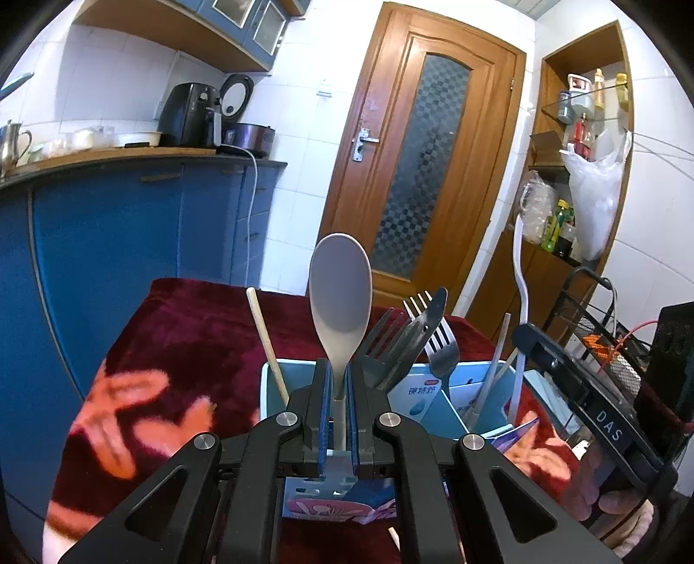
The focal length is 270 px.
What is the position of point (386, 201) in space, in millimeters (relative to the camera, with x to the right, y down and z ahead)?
(231, -483, 1288)

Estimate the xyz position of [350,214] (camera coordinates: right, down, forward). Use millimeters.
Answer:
(47, -422, 1333)

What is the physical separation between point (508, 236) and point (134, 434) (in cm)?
139.3

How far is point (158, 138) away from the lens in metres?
0.651

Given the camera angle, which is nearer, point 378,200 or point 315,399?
point 315,399

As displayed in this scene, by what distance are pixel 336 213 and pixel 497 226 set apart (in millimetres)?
868

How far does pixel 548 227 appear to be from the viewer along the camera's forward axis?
0.864 meters

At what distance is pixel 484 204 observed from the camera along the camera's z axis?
1214 millimetres

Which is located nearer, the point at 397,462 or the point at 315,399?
the point at 397,462

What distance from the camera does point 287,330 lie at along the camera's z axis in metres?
0.344

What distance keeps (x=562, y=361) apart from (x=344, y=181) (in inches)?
51.47

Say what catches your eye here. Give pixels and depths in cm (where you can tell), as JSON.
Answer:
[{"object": "grey-white spoon", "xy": [341, 295], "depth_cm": 11.5}, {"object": "black wire rack", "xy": [607, 330]}, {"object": "light blue utensil holder", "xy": [271, 382]}, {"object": "dark red flowered cloth", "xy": [182, 347], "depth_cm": 25.9}]

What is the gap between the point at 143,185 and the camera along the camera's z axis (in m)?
0.460

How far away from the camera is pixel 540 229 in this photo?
918 mm

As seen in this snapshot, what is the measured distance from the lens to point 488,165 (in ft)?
3.681

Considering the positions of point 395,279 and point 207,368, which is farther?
point 395,279

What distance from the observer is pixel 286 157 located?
1.265 metres

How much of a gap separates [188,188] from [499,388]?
83.4cm
